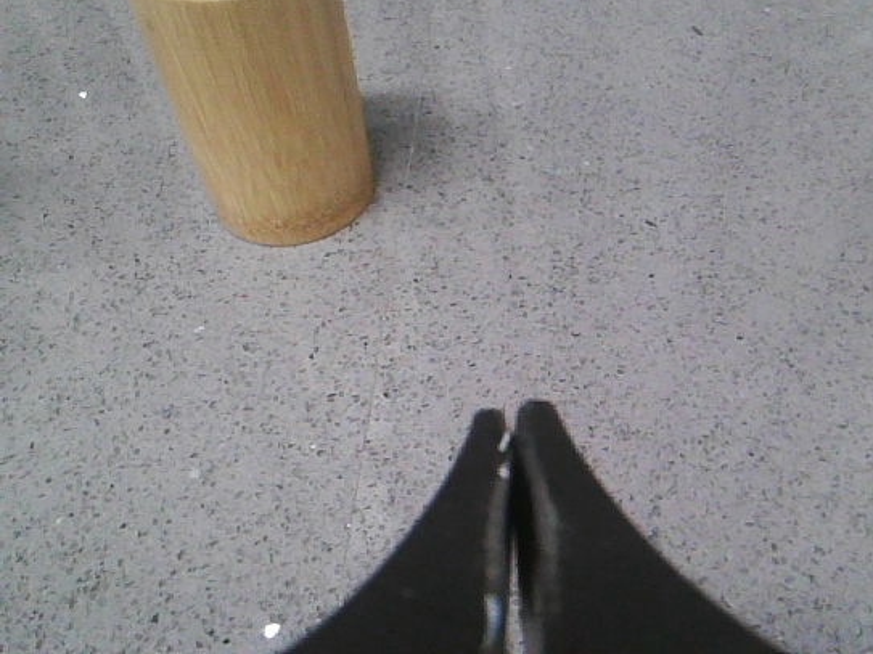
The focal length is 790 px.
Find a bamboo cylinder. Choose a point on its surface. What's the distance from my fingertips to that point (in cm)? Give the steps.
Where the fingertips would meet: pixel (529, 466), depth ~ 11.7 cm
Bamboo cylinder: pixel (259, 20), depth ~ 29.1 cm
Ahead = object depth - fingertip depth = 29.1 - 11.7 = 17.4 cm
Right of the fingertips ~ -9.4 cm
Down from the fingertips ~ -11.6 cm
Straight-line distance = sqrt(ahead**2 + right**2 + down**2) = sqrt(17.4**2 + (-9.4)**2 + (-11.6)**2) = 22.9 cm
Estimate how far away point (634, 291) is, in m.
0.36
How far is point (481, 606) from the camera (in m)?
0.07
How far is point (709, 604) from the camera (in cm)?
6.7
